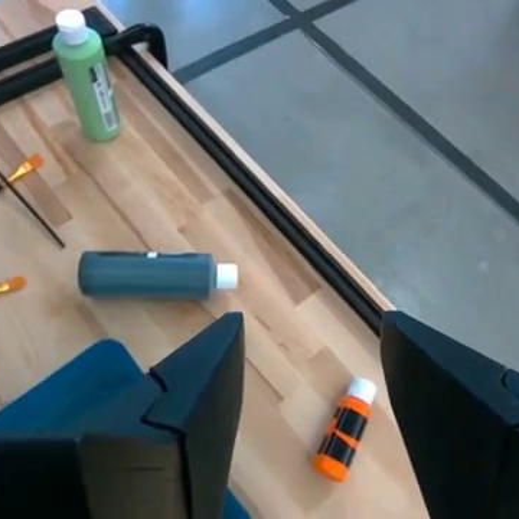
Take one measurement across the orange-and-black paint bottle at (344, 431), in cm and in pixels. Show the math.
True size: about 10.2 cm
Edges: (327, 478), (365, 378)
Apparent size = sqrt((365 - 327)^2 + (478 - 378)^2) = 107 px
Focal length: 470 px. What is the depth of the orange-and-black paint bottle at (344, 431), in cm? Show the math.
Depth = focal length * true size / apparent size = 470 * 10.2 / 107 = 44.8 cm
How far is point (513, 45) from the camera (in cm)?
218.9
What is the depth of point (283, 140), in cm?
176.6
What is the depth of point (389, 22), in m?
2.16
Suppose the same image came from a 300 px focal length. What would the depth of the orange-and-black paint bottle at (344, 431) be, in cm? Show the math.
Depth = focal length * true size / apparent size = 300 * 10.2 / 107 = 28.6 cm
